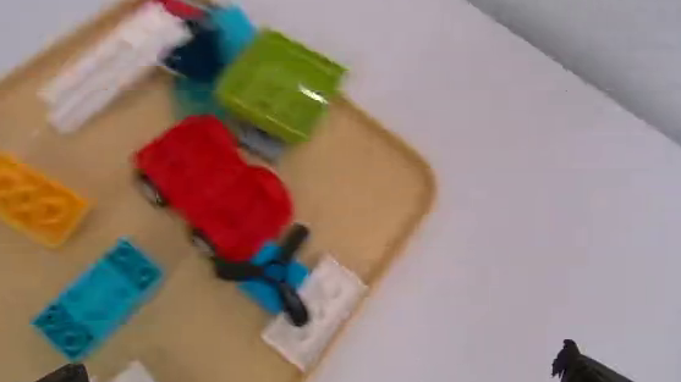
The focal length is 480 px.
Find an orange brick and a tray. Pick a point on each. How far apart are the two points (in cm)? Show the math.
Orange brick: pixel (26, 199), depth: about 26.5 cm
Tray: pixel (350, 165), depth: about 33.8 cm
Difference across the image: about 18.7 cm
Depth difference = 33.8 - 26.5 = 7.3 cm
Straight-line distance = sqrt(difference across the image^2 + depth difference^2) = sqrt(18.7^2 + 7.3^2) = 20.1 cm
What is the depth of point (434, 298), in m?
0.316
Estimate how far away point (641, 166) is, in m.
0.399
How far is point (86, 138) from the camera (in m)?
0.308
